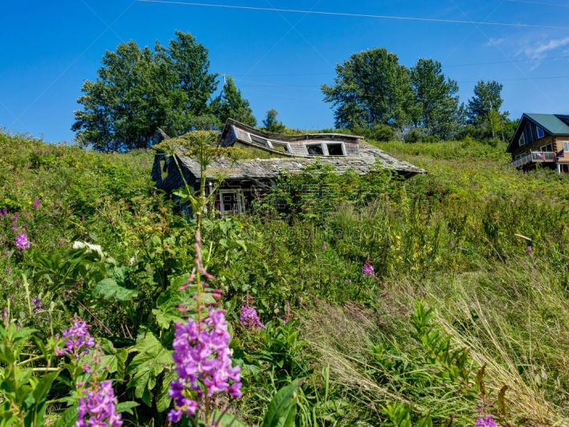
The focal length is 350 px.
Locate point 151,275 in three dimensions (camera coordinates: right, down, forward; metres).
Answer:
(-0.94, 0.44, 2.50)

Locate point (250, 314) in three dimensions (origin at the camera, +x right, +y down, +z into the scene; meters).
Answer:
(-0.25, 0.73, 2.54)

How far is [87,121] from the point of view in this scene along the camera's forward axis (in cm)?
4196

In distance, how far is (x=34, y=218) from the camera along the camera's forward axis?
6772 millimetres

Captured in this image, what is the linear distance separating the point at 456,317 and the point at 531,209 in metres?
4.36

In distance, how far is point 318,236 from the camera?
217 inches

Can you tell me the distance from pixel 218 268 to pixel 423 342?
144 cm

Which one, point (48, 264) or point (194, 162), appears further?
point (194, 162)

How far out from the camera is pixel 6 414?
114 centimetres

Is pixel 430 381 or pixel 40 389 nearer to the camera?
pixel 40 389

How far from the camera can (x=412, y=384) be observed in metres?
2.05

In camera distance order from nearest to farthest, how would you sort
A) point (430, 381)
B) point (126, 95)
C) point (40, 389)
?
1. point (40, 389)
2. point (430, 381)
3. point (126, 95)

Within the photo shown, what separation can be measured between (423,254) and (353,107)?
159ft

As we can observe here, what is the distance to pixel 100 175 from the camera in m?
14.3

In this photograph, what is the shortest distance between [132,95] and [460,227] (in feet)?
139

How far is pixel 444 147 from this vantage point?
36.4 meters

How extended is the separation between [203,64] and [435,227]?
4549 cm

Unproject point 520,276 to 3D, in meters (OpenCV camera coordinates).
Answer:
(2.31, 0.61, 3.32)

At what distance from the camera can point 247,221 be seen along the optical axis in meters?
4.92

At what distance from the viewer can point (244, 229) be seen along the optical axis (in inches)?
172

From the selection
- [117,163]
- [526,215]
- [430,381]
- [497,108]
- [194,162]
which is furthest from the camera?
[497,108]

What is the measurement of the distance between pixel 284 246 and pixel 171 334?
246 centimetres

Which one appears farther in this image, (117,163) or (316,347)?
(117,163)
